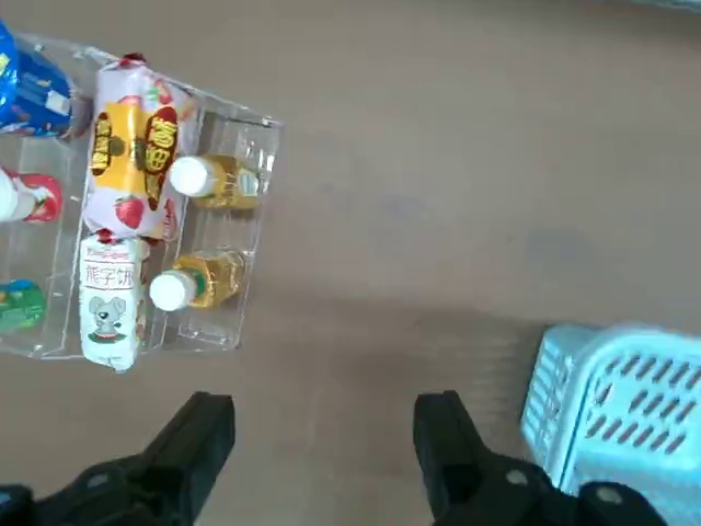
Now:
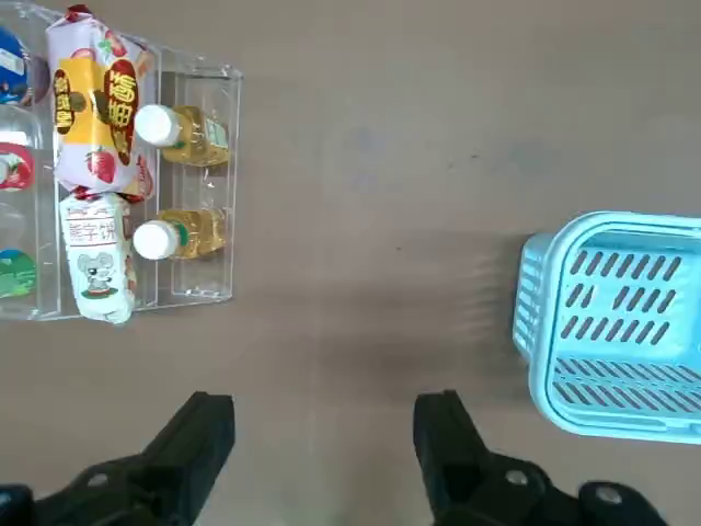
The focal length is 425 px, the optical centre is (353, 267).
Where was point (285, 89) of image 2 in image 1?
[323, 144]
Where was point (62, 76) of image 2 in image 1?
[106, 119]
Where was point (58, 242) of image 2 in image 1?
[73, 278]
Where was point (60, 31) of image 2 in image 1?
[111, 75]
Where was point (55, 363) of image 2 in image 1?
[48, 385]
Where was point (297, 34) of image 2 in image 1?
[343, 93]
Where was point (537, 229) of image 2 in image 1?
[560, 321]
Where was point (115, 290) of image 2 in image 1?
[123, 337]
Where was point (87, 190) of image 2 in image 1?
[111, 234]
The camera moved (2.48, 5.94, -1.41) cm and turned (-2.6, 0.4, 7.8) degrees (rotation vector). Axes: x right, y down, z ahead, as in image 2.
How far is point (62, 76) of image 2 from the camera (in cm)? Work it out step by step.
Match in image 1: (106, 119)
Lens distortion: small
Corrected for the turn = (106, 119) rotated by (2.6, -0.4, -7.8) degrees = (79, 132)
Parallax in y = 132 - 76 = 56 px
Pixels from centre = 132 - 267 = -135 px
Depth = (focal length * move down - pixels from centre * move ahead) / parallax = (425 * 5.94 - (-135) * (-1.41)) / 56 = (2524.5 - 190.35) / 56 = 2334.15 / 56 = 41.7 cm
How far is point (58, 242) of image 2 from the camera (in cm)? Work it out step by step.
Match in image 1: (73, 278)
Lens distortion: small
Corrected for the turn = (73, 278) rotated by (2.6, -0.4, -7.8) degrees = (72, 297)
Parallax in y = 297 - 242 = 55 px
Pixels from centre = 297 - 267 = 30 px
Depth = (focal length * move down - pixels from centre * move ahead) / parallax = (425 * 5.94 - 30 * (-1.41)) / 55 = (2524.5 - (-42.3)) / 55 = 2566.8 / 55 = 46.7 cm
